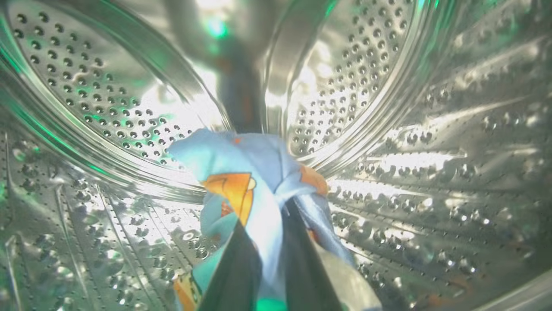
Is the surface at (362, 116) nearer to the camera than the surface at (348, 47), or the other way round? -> the surface at (348, 47)
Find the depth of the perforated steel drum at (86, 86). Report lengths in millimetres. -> 233 millimetres
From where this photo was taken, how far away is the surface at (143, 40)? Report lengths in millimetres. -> 219 millimetres
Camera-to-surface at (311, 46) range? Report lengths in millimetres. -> 248 millimetres
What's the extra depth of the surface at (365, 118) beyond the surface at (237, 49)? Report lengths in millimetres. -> 60 millimetres
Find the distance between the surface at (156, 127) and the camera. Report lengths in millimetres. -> 275 millimetres
